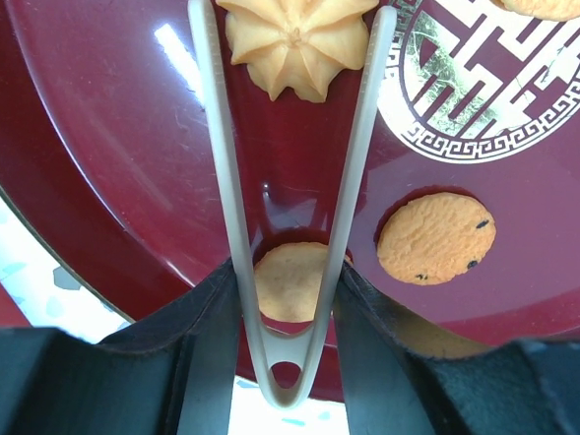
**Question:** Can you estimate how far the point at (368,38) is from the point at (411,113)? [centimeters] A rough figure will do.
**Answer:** Approximately 3 centimetres.

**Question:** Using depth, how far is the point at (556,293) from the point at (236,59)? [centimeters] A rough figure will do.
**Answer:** Approximately 16 centimetres.

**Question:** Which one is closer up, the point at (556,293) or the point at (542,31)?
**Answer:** Closer: the point at (542,31)

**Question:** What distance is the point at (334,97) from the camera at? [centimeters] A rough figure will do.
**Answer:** It's about 12 centimetres away.

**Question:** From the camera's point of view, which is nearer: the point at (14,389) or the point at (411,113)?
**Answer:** That's the point at (14,389).

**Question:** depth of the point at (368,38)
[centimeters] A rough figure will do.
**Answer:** That's 11 centimetres.

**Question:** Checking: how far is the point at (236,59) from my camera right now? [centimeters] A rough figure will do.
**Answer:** About 11 centimetres.

